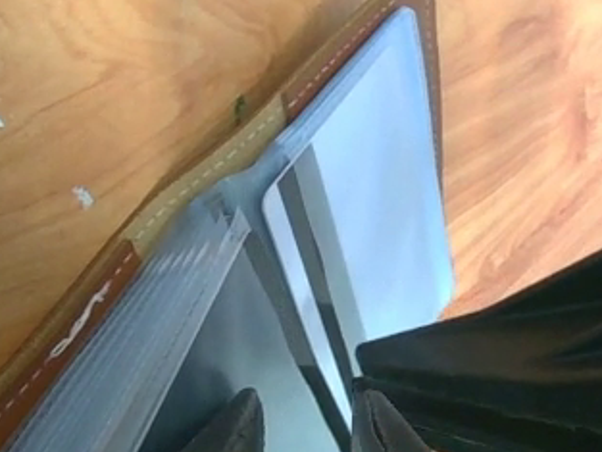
What is the depth value of the point at (x=29, y=129), in inches? Number only. 4.8
Estimate how far the point at (x=272, y=222) lies from the point at (x=8, y=404) in the physical scene. (Unit: inches) Number only. 2.3
What is the depth value of the point at (x=460, y=100), in inches? Number only. 10.6
Kindly provide the distance between the point at (x=175, y=397) and the point at (x=79, y=160). (Unit: inches) Number only. 1.6
How far from the camera would you say the point at (x=272, y=222) is, in inches? Number only. 6.1
what is distance of the point at (x=8, y=404) to the camera
(Unit: inches) Number only. 4.7
